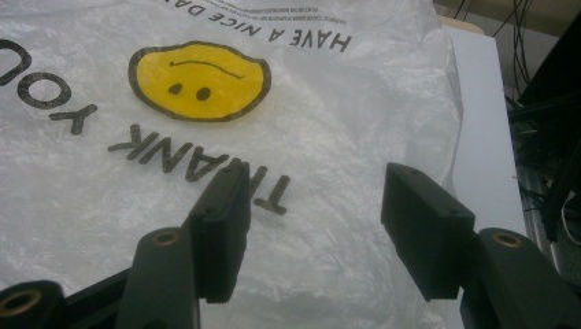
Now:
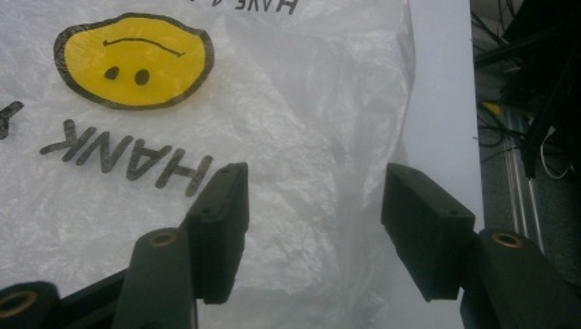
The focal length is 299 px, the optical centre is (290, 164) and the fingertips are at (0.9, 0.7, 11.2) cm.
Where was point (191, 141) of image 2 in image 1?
[247, 152]
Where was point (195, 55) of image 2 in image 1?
[253, 79]
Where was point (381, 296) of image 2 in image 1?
[438, 314]
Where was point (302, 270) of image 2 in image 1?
[355, 280]
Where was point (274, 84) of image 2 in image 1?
[328, 108]
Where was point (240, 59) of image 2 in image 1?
[295, 85]
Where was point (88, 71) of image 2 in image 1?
[155, 86]
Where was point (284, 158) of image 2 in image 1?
[335, 174]
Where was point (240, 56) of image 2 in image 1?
[295, 83]
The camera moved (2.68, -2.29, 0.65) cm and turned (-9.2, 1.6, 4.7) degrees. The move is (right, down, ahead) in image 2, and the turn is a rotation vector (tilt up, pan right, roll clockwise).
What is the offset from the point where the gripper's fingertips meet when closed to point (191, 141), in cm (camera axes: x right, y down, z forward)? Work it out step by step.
Match in image 1: (247, 152)
Lens distortion: small
Corrected for the turn = (247, 152) rotated by (9.2, -1.6, -4.7) degrees = (235, 107)
Disparity in x = 235 - 191 = 44 px
Pixels from centre = 235 - 290 = -55 px
Depth = (focal length * move right - pixels from centre * move ahead) / disparity = (299 * 2.68 - (-55) * 0.65) / 44 = (801.32 - (-35.75)) / 44 = 837.07 / 44 = 19.0 cm
Right of the camera = (x - centre x) * depth / focal length = (191 - 290) * 19.0 / 299 = -6.3 cm
Down from the camera = (y - centre y) * depth / focal length = (141 - 164) * 19.0 / 299 = -1.5 cm
Offset = (right, down, depth) - fingertips = (-6.3, -1.5, 19.0) - (0.9, 0.7, 11.2) = (-7.2, -2.2, 7.8) cm
Would the fingertips close on that exact spot? no
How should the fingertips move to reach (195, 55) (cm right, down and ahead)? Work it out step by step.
Match in image 1: (253, 79)
Lens distortion: small
Corrected for the turn = (253, 79) rotated by (9.2, -1.6, -4.7) degrees = (233, 28)
Disparity in x = 233 - 195 = 38 px
Pixels from centre = 233 - 290 = -57 px
Depth = (focal length * move right - pixels from centre * move ahead) / disparity = (299 * 2.68 - (-57) * 0.65) / 38 = (801.32 - (-37.05)) / 38 = 838.37 / 38 = 22.1 cm
Right of the camera = (x - centre x) * depth / focal length = (195 - 290) * 22.1 / 299 = -7.0 cm
Down from the camera = (y - centre y) * depth / focal length = (55 - 164) * 22.1 / 299 = -8.1 cm
Offset = (right, down, depth) - fingertips = (-7.0, -8.1, 22.1) - (0.9, 0.7, 11.2) = (-7.9, -8.8, 10.9) cm
Would the fingertips close on that exact spot? no
